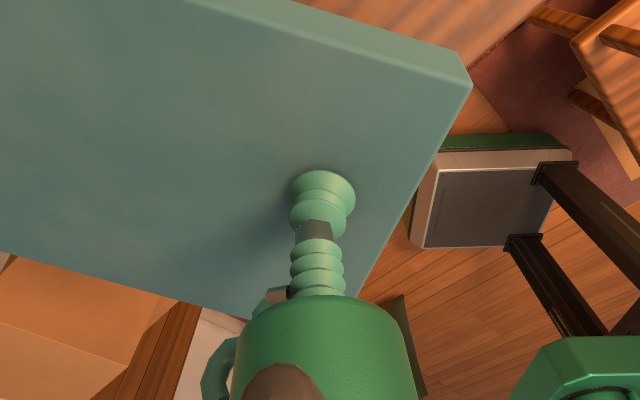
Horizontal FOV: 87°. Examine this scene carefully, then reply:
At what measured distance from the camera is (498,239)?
4.692 ft

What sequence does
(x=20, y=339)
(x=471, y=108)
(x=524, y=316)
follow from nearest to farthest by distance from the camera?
(x=20, y=339) < (x=471, y=108) < (x=524, y=316)

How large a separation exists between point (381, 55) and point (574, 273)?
7.861ft

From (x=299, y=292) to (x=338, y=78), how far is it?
0.062m

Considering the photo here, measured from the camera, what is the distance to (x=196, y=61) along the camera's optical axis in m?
0.102

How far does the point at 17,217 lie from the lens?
167mm

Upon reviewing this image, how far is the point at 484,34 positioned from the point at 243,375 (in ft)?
1.830

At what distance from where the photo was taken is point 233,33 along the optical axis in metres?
0.095

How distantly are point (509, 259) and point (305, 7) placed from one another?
82.19 inches

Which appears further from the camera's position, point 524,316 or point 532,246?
point 524,316

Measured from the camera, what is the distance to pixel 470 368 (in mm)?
2603

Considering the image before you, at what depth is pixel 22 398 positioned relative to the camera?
3.196 feet

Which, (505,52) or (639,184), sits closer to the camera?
(505,52)

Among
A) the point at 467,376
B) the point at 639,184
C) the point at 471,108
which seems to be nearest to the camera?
the point at 471,108

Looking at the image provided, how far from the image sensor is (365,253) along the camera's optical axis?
0.144 metres

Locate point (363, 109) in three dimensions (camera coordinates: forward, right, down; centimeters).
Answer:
(10.3, 1.3, -2.8)

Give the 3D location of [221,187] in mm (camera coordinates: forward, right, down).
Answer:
(133, -39, -5)

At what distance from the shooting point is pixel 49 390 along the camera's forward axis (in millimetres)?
945

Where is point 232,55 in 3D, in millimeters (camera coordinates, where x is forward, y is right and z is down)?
(99, -26, -43)

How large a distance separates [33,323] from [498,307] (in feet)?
7.493

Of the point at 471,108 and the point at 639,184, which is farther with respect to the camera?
the point at 639,184

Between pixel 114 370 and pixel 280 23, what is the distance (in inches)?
42.02

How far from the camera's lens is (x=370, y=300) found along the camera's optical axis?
2083 mm
